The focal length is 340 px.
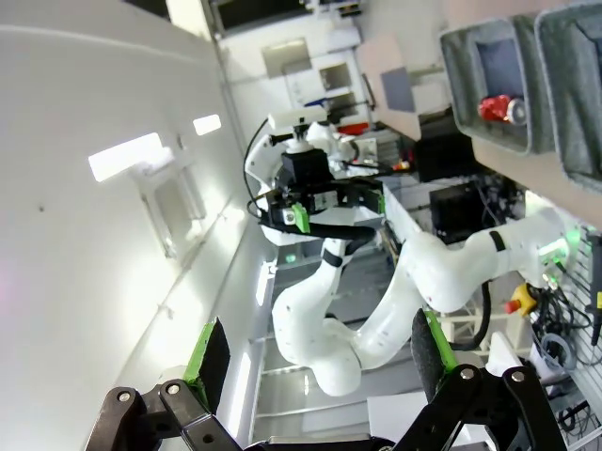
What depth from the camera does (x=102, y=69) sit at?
2127 millimetres

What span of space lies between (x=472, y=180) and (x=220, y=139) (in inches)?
130.40

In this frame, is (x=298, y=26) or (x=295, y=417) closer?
(x=295, y=417)

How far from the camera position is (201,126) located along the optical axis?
4007mm

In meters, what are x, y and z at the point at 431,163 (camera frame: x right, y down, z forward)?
(0.680, -0.362, 1.684)

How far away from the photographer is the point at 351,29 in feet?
16.28

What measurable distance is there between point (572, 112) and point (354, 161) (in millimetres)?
1745

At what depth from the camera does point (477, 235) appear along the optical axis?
0.72m

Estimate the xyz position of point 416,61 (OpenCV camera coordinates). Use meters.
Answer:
(1.236, -1.841, 3.229)

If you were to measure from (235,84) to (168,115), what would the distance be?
2601mm

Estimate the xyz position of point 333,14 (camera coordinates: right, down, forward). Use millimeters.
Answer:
(510, -3410, 4595)

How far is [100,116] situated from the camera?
207.1cm

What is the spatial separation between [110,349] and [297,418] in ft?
6.33

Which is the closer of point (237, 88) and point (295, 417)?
point (295, 417)

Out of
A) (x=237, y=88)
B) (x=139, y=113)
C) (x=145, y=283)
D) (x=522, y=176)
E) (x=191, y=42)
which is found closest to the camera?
(x=522, y=176)

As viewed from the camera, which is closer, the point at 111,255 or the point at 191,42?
the point at 111,255

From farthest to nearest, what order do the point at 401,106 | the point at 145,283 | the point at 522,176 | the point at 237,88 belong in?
the point at 237,88 > the point at 145,283 > the point at 401,106 > the point at 522,176

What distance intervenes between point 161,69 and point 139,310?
8.411 feet

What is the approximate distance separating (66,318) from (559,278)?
2.00 meters

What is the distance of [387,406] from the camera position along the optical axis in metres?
1.14

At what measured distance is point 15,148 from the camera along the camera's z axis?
1.28 meters

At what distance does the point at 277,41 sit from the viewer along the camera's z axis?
200.76 inches

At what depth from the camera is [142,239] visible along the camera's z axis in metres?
2.31
